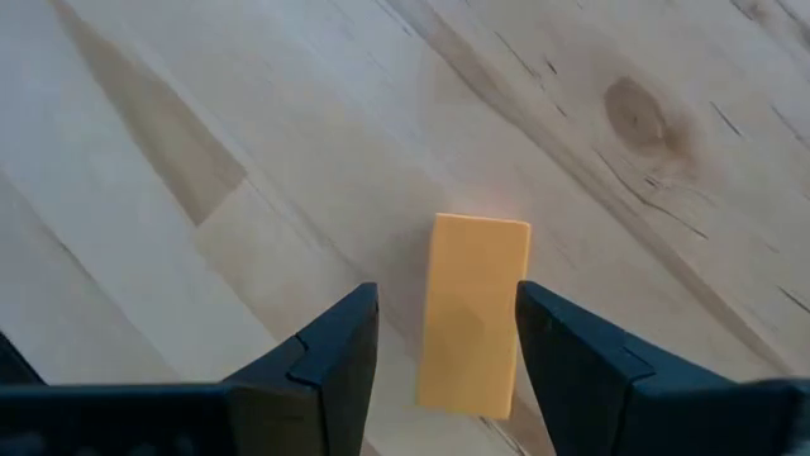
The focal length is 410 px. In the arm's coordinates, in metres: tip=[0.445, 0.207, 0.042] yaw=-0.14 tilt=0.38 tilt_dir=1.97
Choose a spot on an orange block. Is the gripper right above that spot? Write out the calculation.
Orange block: pixel (479, 246)
Spot straight below the gripper: (458, 288)
Gap right in the image ≈ 0.006 m
Gap up in the image ≈ 0.013 m
Image right, in the arm's axes = (cos(yaw), sin(yaw)) = (cos(-0.14), sin(-0.14)) = (0.990, -0.140)
Image up, in the arm's axes = (-sin(yaw), cos(yaw)) = (0.140, 0.990)
Move = gap right × image right + gap up × image up = 0.006 × (0.990, -0.140) + 0.013 × (0.140, 0.990) = (0.008, 0.012) m
Goal = tip + move = (0.445, 0.207) + (0.008, 0.012) = (0.453, 0.219) m
Distance to move = √(0.008² + 0.012²) = 0.014 m
Lined up (within 0.02 m)? 0.014 < 0.02, so yes
